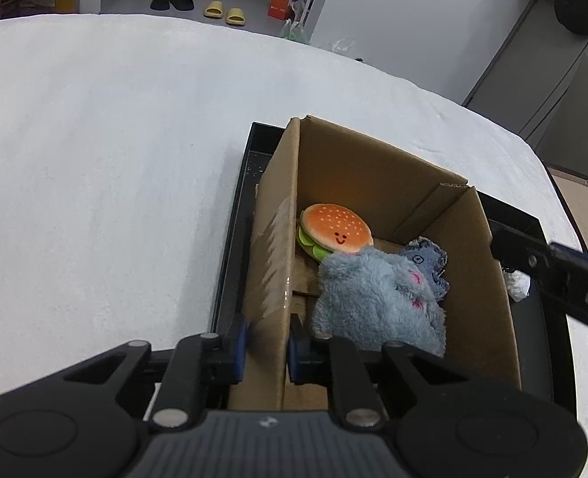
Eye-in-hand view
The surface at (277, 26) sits 1609 mm from the camera.
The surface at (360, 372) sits 79 mm from the camera.
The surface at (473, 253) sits 216 mm from the camera.
